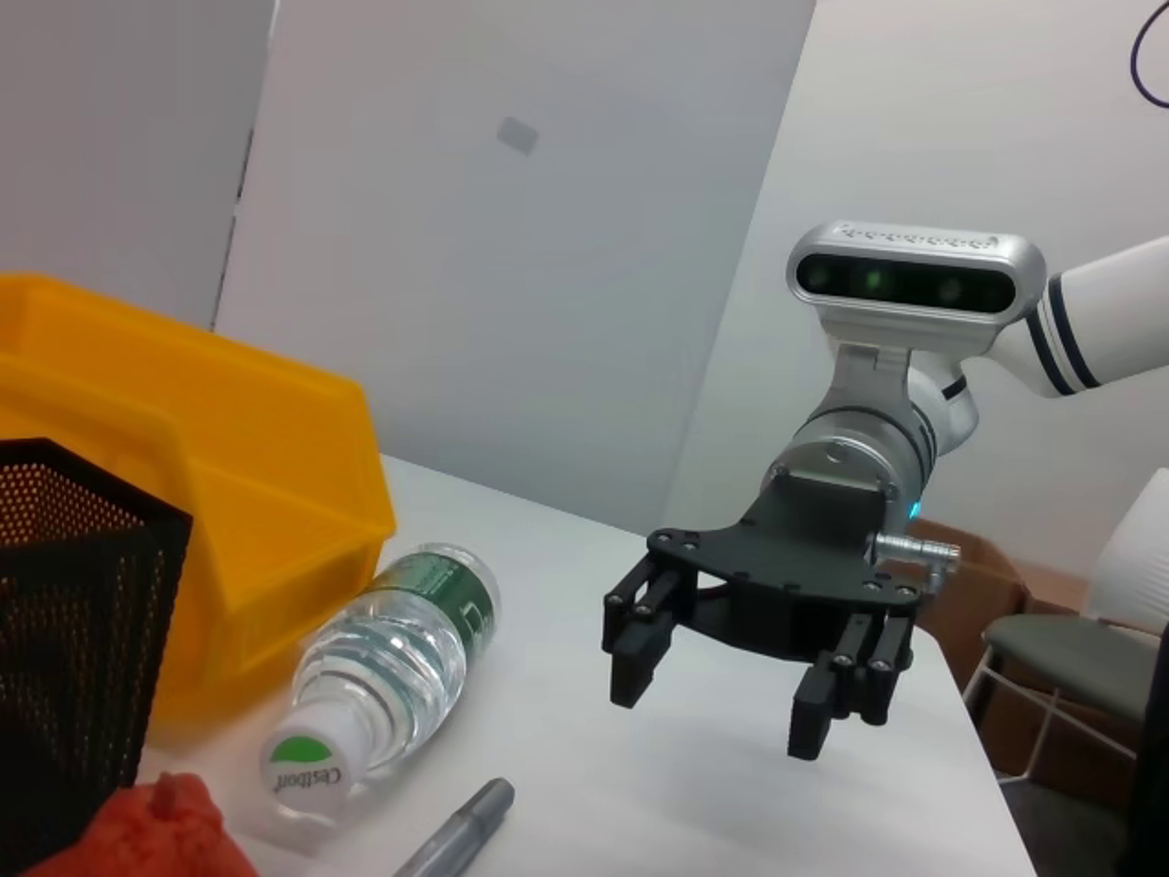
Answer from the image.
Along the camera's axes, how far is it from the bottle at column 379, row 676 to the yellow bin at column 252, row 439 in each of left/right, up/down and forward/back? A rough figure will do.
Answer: left: 8 cm, up: 9 cm and forward: 12 cm
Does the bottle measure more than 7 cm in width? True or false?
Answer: false
